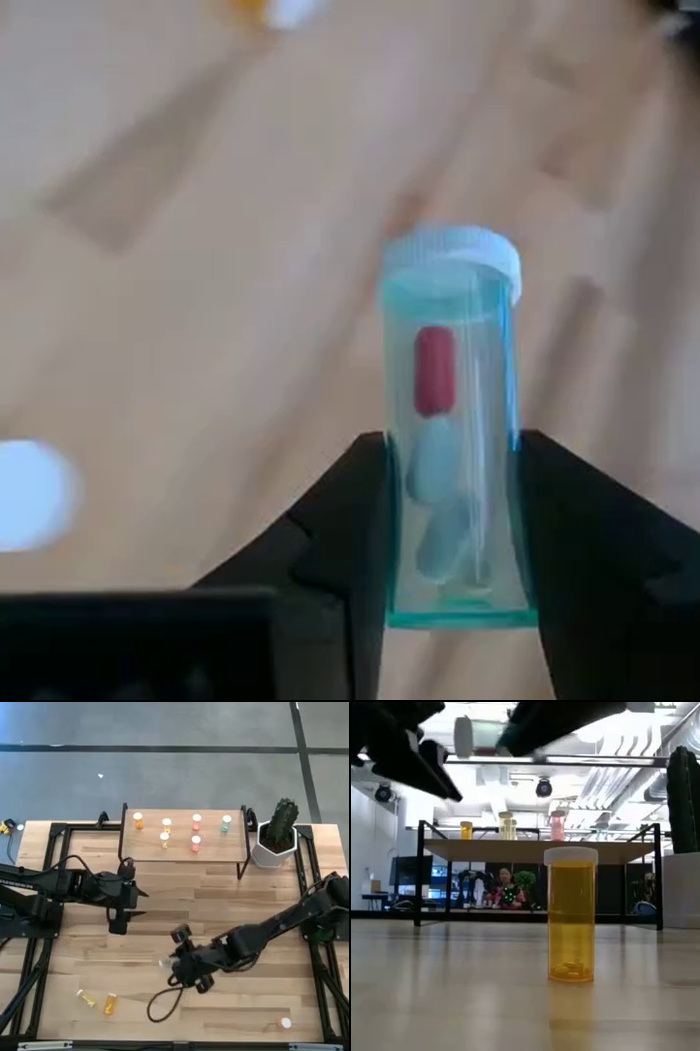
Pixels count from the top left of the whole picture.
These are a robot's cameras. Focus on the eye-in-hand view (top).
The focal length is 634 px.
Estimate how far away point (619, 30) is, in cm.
39.4
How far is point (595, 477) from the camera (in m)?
0.087
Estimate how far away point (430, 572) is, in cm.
9.3
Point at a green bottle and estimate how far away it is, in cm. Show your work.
Position in the image: (446, 458)
Opposite edges: (452, 226), (462, 628)
Span in the image = √((462 - 452)² + (628 - 226)²) = 402 px
Actual span ≈ 6.3 cm
Distance from the camera = focal length × actual span / span in the image = 634 × 6.3 / 402 = 9.9 cm
